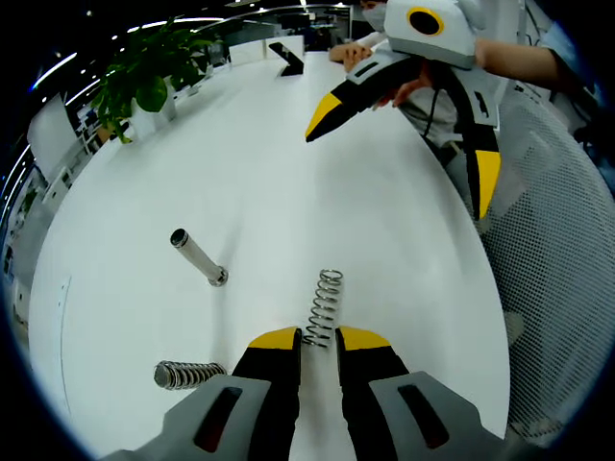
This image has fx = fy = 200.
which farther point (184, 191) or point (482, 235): Point (184, 191).
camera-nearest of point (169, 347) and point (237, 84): Point (169, 347).
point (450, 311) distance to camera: 12.5 centimeters.
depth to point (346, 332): 10.0 centimeters.
